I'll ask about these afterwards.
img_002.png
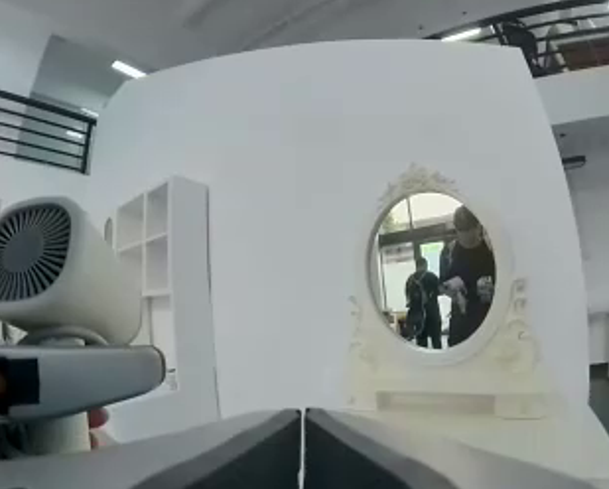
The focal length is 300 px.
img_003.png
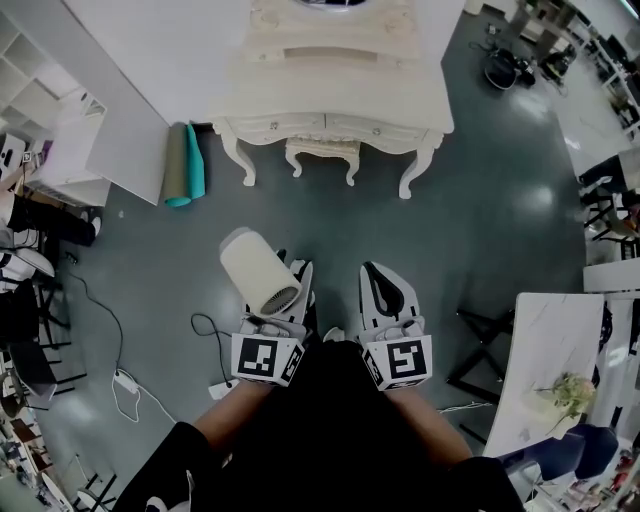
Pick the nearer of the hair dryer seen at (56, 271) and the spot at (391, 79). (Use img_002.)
hair dryer seen at (56, 271)
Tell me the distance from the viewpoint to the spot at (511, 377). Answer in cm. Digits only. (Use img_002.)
77.2
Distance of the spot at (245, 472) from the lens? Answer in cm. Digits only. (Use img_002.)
6.9
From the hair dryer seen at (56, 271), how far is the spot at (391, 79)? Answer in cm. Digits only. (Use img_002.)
135.8
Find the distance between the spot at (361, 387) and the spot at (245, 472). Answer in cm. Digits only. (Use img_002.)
111.8
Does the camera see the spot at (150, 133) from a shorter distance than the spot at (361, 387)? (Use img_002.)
no
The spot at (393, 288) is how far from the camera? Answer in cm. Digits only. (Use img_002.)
106.7
